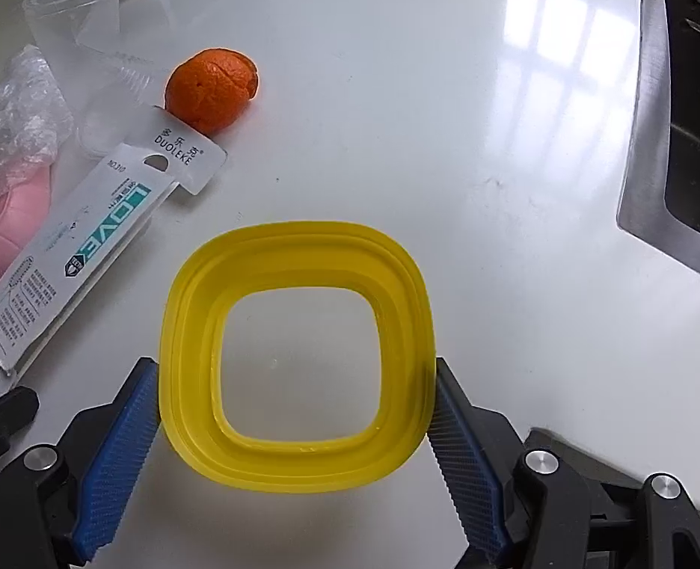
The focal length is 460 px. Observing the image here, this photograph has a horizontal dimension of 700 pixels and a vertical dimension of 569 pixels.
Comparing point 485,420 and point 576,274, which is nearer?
point 485,420

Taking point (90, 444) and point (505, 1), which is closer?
point (90, 444)

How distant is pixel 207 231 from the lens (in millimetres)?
187

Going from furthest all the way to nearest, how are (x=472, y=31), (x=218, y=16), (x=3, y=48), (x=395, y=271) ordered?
(x=3, y=48)
(x=218, y=16)
(x=472, y=31)
(x=395, y=271)

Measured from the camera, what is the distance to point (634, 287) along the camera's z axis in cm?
16.3

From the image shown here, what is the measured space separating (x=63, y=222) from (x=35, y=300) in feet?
0.125

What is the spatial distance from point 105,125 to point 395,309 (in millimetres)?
195

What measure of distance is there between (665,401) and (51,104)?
1.090 feet

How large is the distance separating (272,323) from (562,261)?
11.6cm

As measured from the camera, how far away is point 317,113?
212mm

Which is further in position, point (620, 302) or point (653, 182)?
point (653, 182)

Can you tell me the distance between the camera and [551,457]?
7.9cm

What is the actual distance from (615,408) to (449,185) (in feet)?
0.369

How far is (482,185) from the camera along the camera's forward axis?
0.188 metres

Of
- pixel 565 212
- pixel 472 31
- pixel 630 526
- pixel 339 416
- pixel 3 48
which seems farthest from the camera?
pixel 3 48

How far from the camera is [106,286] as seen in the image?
0.588ft

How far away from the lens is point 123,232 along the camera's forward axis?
0.539ft

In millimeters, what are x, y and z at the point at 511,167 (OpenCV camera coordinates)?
(72, -50, 191)

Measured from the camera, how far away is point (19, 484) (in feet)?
0.195

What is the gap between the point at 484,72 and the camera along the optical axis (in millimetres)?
218

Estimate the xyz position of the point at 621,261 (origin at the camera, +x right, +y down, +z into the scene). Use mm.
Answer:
(114, -8, 168)

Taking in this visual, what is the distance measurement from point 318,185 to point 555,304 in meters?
0.109

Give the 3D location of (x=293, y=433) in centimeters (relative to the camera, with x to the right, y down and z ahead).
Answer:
(-1.8, 5.1, 15.1)
